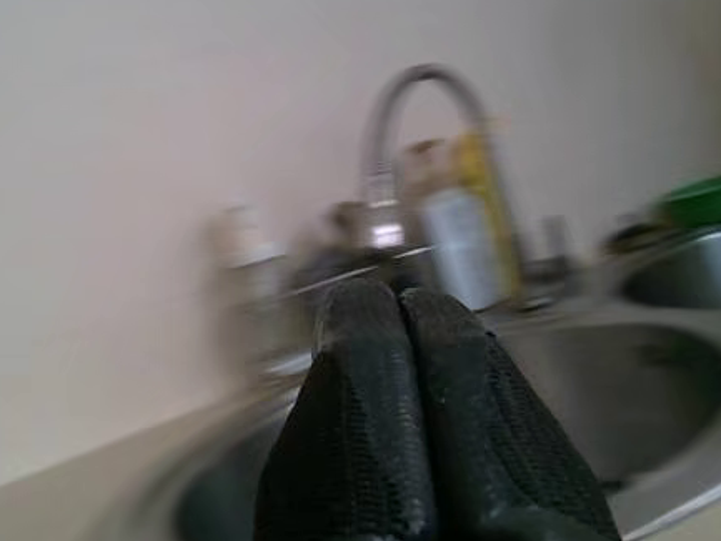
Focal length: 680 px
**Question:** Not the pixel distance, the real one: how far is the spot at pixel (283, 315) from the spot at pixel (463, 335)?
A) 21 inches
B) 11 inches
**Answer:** A

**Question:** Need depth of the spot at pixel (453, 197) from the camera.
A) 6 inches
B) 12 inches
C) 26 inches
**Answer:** C

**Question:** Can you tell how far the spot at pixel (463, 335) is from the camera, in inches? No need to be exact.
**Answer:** 3 inches.

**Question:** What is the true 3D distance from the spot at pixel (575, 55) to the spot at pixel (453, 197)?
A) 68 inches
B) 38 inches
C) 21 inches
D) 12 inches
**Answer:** D

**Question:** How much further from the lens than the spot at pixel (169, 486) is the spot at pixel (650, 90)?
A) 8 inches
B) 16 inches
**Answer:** B

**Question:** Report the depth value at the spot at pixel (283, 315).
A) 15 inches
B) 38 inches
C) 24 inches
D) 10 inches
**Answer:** C

